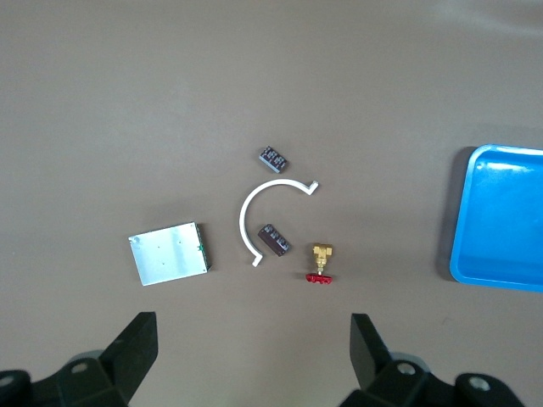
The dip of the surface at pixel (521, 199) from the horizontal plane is 0°.
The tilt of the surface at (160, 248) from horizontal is 1°.
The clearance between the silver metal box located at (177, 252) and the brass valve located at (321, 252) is 19.7 centimeters.
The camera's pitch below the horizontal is 84°.
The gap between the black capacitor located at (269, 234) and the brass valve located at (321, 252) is 4.5 centimeters.
